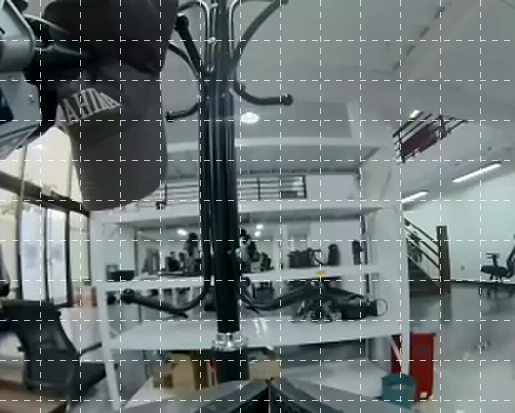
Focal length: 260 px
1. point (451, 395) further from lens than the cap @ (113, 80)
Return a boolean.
True
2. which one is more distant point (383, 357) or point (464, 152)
Point (464, 152)
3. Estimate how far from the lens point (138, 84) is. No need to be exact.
0.3m
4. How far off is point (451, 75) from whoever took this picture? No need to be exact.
2.2m
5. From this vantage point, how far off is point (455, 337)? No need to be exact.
2.3m
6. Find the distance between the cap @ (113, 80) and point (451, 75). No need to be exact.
3.1m
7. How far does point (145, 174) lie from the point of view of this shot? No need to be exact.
0.3m
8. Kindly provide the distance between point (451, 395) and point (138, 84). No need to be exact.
2.4m
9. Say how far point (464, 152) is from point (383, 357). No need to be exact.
3.6m
